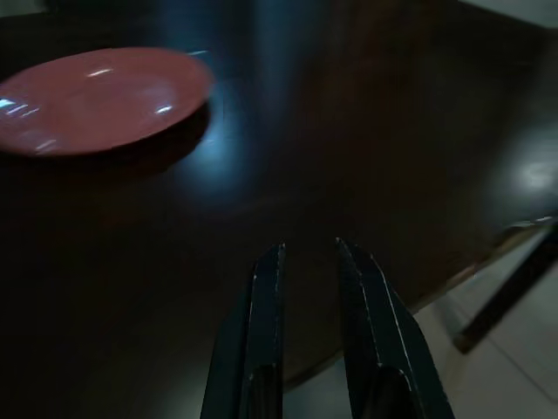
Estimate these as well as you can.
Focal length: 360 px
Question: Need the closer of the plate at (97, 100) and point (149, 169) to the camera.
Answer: point (149, 169)

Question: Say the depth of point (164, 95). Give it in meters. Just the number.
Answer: 0.349

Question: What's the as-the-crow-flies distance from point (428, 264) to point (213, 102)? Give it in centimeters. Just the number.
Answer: 25.3

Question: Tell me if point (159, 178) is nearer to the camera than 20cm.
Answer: no

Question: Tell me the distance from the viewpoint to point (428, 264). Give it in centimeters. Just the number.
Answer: 22.2

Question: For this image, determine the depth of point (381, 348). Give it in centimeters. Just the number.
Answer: 6.5

